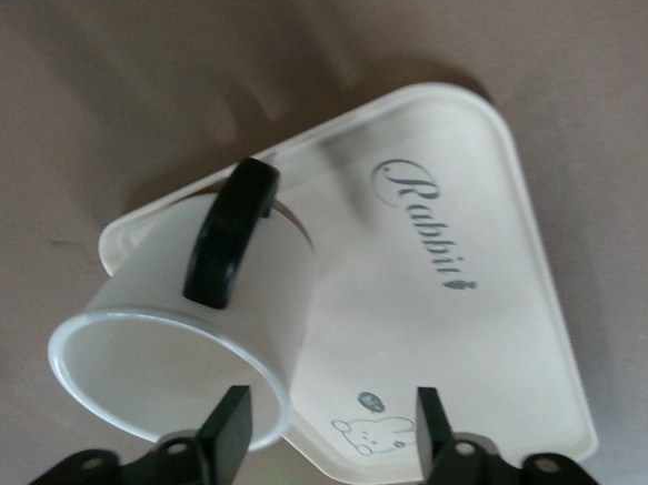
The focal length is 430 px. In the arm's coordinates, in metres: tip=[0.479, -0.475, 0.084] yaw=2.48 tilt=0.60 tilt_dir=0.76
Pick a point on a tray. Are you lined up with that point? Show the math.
Tray: pixel (445, 320)
Spot straight below the gripper: (354, 270)
Error right in the picture ~ 0.053 m
Error up in the picture ~ -0.035 m
Picture right, in the arm's axes = (cos(yaw), sin(yaw)) = (cos(2.48), sin(2.48)) = (-0.789, 0.614)
Picture up, in the arm's axes = (-sin(yaw), cos(yaw)) = (-0.614, -0.789)
Move = error right * picture right + error up * picture up = 0.053 * (-0.789, 0.614) + (-0.035) * (-0.614, -0.789) = (-0.020, 0.060) m
Goal = tip + move = (0.479, -0.475) + (-0.020, 0.060) = (0.459, -0.415) m
Distance to move = sqrt((-0.020)**2 + 0.060**2) = 0.063 m
Lined up (within 0.02 m)? 0.063 >= 0.02, so no
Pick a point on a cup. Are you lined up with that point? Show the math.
Cup: pixel (168, 343)
Spot straight below the gripper: (354, 270)
Error right in the picture ~ -0.087 m
Error up in the picture ~ -0.011 m
Picture right, in the arm's axes = (cos(yaw), sin(yaw)) = (cos(2.48), sin(2.48)) = (-0.789, 0.614)
Picture up, in the arm's axes = (-sin(yaw), cos(yaw)) = (-0.614, -0.789)
Move = error right * picture right + error up * picture up = -0.087 * (-0.789, 0.614) + (-0.011) * (-0.614, -0.789) = (0.075, -0.045) m
Goal = tip + move = (0.479, -0.475) + (0.075, -0.045) = (0.554, -0.520) m
Distance to move = sqrt(0.075**2 + (-0.045)**2) = 0.087 m
Lined up (within 0.02 m)? 0.087 >= 0.02, so no
